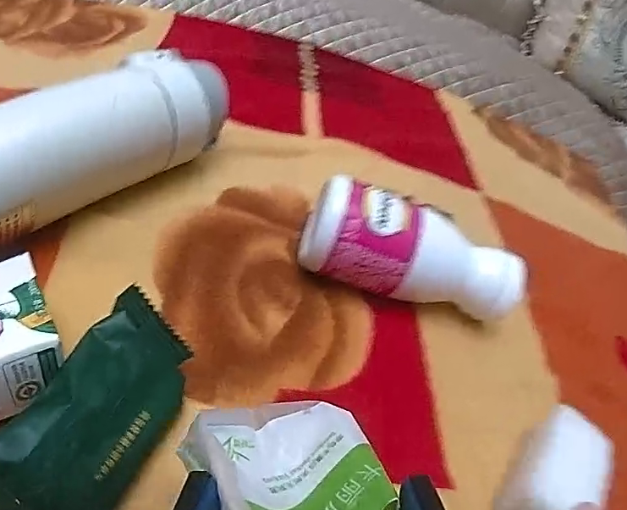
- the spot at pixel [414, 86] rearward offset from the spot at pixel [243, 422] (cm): 37.0
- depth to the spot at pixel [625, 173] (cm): 104.9
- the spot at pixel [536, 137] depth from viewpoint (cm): 52.1
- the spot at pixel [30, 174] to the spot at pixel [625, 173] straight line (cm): 120.5
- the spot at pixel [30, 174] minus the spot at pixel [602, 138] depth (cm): -85.5
